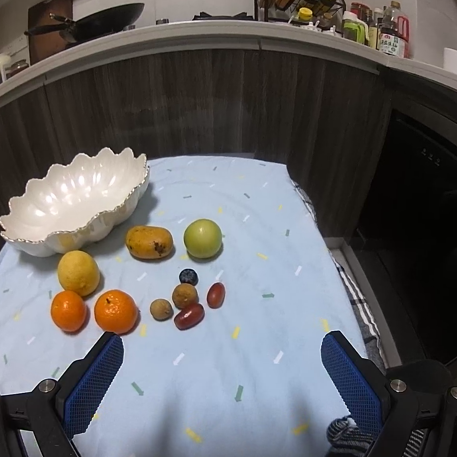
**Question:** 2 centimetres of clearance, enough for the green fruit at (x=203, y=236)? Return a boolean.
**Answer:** false

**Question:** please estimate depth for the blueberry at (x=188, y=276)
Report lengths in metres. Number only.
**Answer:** 0.278

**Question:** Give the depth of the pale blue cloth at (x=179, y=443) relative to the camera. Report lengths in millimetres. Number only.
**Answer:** 162

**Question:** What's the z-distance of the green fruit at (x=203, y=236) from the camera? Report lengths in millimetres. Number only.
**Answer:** 286

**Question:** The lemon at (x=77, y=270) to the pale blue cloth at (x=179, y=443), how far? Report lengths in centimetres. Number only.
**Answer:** 20.7

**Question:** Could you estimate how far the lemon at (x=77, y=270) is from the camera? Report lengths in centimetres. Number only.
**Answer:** 24.4

